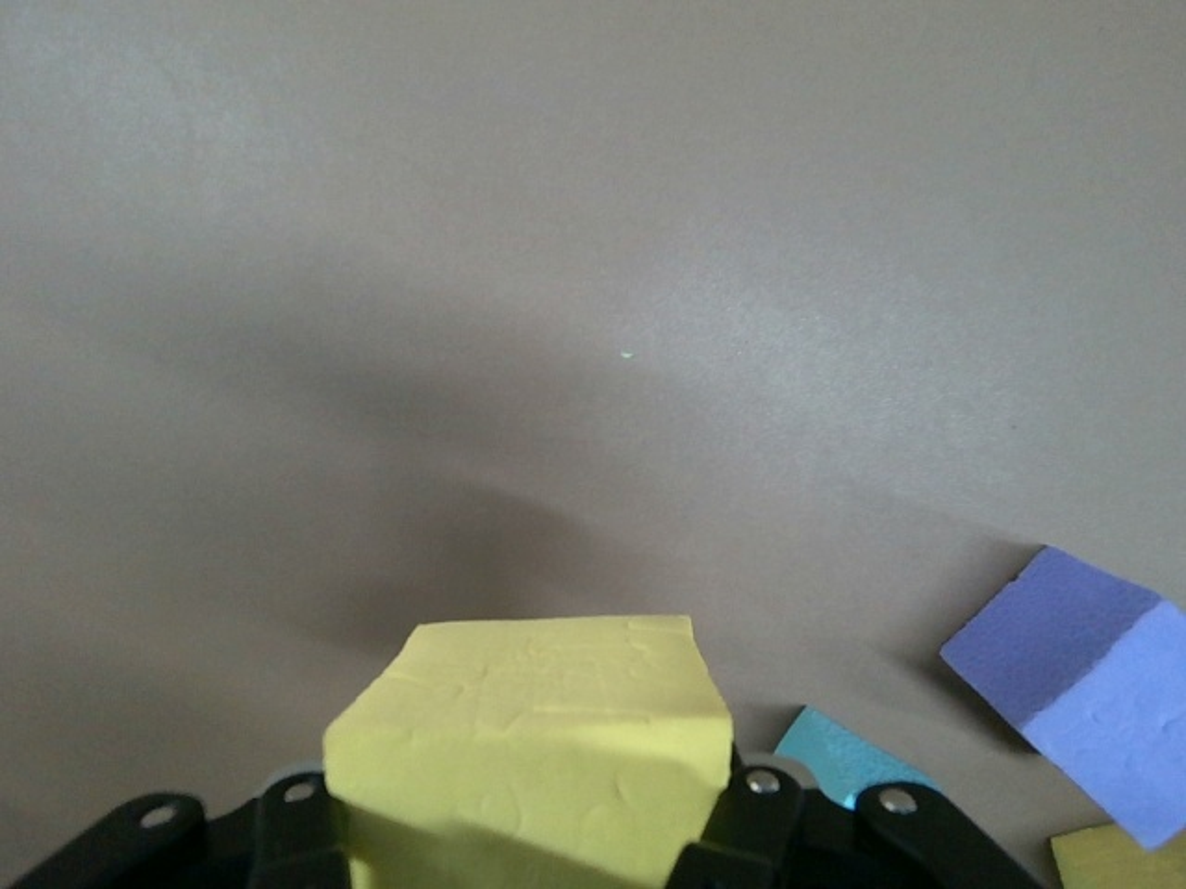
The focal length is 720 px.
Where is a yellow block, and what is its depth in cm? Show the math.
Pixel: (521, 754)
Opposite edges: (325, 752), (729, 752)
Apparent size = 729 - 325 = 404 px
Physical size ≈ 6.2 cm
Depth = focal length * physical size / apparent size = 720 * 6.2 / 404 = 11.0 cm
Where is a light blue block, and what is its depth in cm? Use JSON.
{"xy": [845, 763], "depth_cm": 26.3}
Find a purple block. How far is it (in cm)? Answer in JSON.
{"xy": [1077, 652], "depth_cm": 22.1}
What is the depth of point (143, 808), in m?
0.104
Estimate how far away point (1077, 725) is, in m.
0.216
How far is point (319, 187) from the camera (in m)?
0.262
